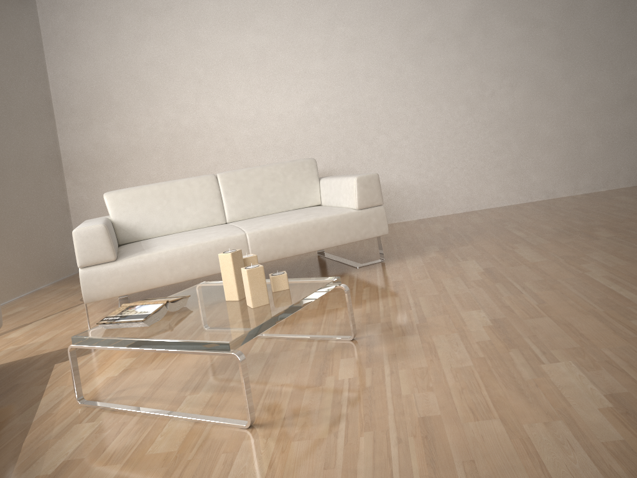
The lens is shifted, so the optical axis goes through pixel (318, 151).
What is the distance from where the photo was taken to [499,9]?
5.03m

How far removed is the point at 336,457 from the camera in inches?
52.7

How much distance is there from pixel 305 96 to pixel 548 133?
227cm

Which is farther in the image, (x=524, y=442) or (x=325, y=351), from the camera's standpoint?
(x=325, y=351)

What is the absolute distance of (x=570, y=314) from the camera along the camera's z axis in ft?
6.67

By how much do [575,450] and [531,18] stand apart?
14.6ft

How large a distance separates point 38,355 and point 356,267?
1.81m

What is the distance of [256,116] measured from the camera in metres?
5.24

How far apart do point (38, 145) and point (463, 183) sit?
3967 mm

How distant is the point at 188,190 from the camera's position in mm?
3625

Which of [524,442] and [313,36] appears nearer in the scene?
[524,442]

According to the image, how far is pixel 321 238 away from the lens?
322cm

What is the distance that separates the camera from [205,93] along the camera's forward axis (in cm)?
528

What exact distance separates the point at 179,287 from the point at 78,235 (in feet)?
3.72

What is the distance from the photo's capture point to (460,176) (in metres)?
5.07

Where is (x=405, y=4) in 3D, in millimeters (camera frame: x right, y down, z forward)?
(819, -1384, 5105)

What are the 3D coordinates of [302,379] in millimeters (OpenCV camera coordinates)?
(-54, 773, 1850)

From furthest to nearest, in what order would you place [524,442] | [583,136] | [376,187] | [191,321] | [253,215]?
[583,136] → [253,215] → [376,187] → [191,321] → [524,442]

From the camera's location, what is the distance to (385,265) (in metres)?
3.39

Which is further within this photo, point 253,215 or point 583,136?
point 583,136

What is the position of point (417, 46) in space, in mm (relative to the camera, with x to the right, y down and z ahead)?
(923, -980, 5098)

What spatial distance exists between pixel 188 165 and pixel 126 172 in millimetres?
631

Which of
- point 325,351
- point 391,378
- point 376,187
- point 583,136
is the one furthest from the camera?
point 583,136
